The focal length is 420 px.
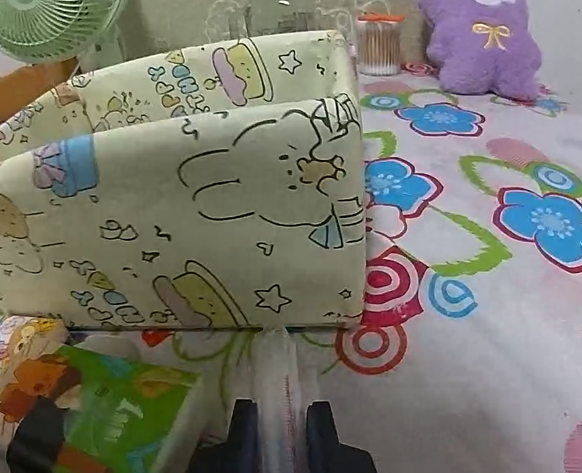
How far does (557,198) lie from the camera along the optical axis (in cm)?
23.8

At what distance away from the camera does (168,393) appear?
0.385 ft

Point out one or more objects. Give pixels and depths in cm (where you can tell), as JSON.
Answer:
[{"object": "purple plush", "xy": [479, 29], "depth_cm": 38.5}, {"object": "floral sheet", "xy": [553, 354], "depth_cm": 14.4}, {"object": "clear plastic pack", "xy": [279, 387]}]

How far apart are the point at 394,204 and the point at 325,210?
12.3 centimetres

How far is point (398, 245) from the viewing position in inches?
8.32

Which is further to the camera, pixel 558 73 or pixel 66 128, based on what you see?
pixel 558 73

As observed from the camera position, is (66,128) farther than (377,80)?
No

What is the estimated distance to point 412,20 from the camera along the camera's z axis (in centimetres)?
51.0

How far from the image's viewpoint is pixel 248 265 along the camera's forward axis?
5.79 inches

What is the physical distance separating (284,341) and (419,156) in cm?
19.8

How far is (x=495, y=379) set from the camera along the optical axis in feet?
0.46

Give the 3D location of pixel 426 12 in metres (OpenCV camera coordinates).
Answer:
(0.162, -0.279, 0.436)

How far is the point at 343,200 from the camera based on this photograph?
129 millimetres

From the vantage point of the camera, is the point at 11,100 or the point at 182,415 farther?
the point at 11,100

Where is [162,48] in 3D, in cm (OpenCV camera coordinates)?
(-19.6, -30.5, 58.9)

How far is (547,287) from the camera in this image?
17.6 centimetres

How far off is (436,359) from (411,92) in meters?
0.35

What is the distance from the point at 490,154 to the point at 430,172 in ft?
0.21
